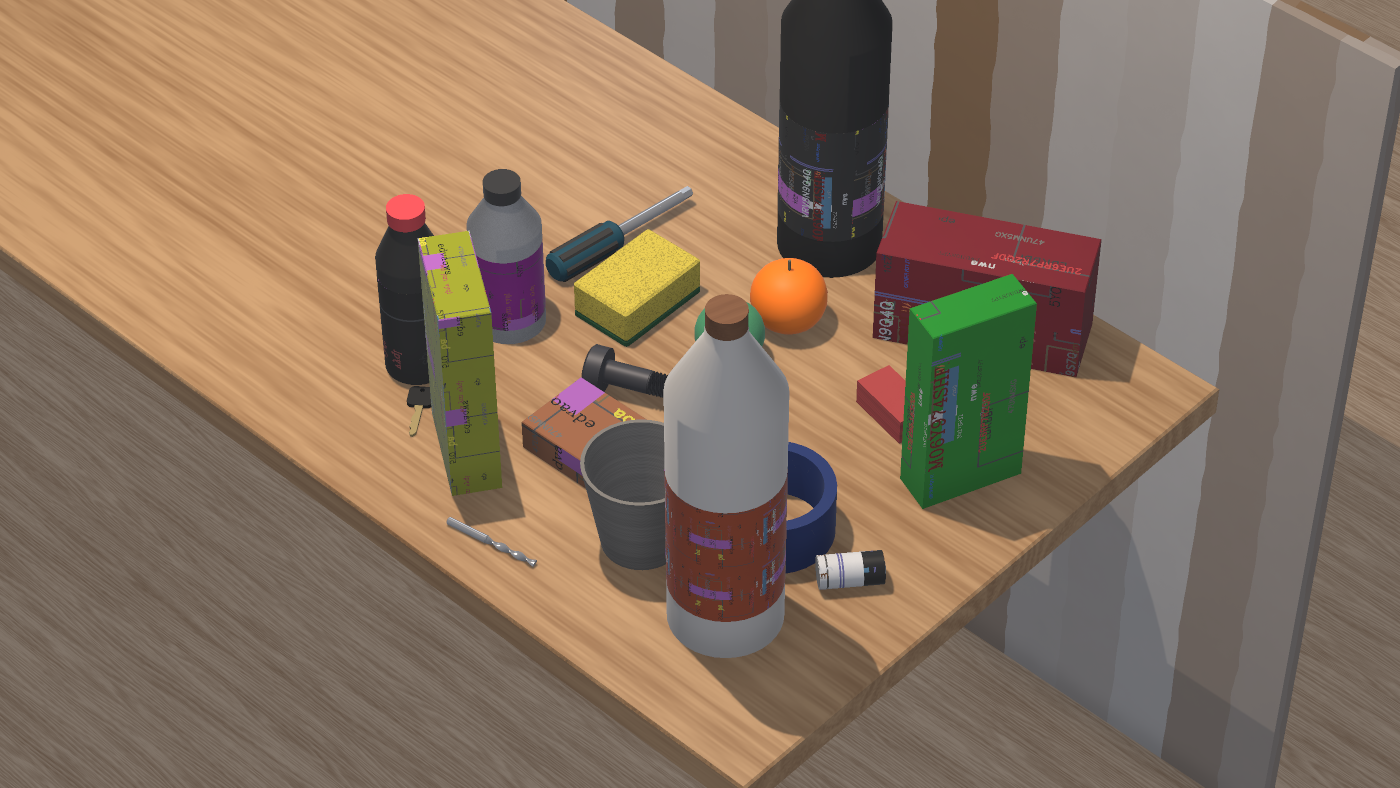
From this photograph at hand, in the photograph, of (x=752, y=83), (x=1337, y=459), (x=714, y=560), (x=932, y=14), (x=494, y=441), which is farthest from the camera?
(x=1337, y=459)

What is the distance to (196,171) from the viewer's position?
9.442 feet

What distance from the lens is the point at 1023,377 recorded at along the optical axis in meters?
2.54

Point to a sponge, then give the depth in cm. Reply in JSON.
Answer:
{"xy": [637, 287], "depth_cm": 271.8}

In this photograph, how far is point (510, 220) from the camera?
8.685ft

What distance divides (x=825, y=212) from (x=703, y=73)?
1.846 ft

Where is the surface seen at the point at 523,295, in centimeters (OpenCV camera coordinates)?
(-14.1, -7.9, 269.1)

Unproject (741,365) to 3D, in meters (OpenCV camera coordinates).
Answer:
(0.028, -0.020, 2.309)

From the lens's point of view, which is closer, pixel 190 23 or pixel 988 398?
pixel 988 398

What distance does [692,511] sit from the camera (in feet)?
7.82

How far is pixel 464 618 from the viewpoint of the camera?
3458 mm

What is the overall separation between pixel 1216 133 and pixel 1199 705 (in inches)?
26.75

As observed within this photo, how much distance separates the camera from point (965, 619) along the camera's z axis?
2538 mm

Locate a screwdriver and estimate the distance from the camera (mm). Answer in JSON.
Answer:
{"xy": [603, 240], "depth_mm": 2779}

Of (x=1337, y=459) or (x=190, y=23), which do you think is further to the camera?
(x=1337, y=459)

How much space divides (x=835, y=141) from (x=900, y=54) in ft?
1.23

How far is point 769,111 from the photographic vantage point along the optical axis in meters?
3.22

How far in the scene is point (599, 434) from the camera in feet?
8.30

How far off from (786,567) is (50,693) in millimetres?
1125
